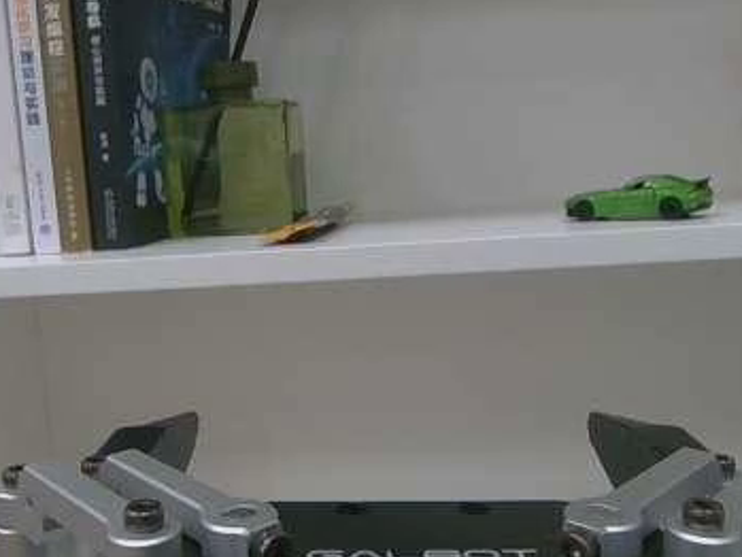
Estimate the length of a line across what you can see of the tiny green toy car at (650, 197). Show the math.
Physical span: about 7.8 cm
Opposite edges: (570, 197), (713, 197)
Span in the image = 713 - 570 = 143 px
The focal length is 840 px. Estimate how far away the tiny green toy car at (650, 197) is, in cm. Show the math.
Distance from the camera = focal length * physical span / span in the image = 840 * 7.8 / 143 = 45.8 cm
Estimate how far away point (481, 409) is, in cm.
69.2
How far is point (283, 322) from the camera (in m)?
0.70
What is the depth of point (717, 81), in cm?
64.9
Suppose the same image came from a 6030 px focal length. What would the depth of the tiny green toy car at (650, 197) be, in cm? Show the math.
Distance from the camera = focal length * physical span / span in the image = 6030 * 7.8 / 143 = 328.9 cm
